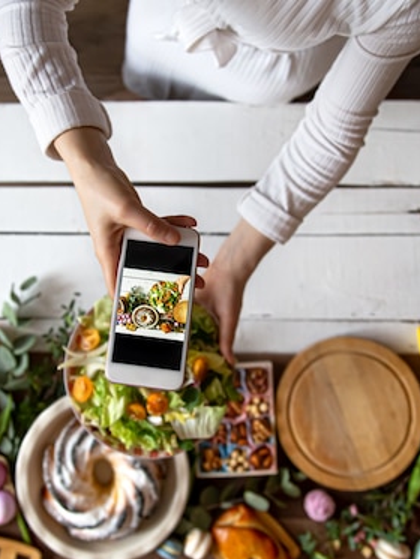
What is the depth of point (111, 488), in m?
1.120
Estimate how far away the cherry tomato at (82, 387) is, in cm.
100.0
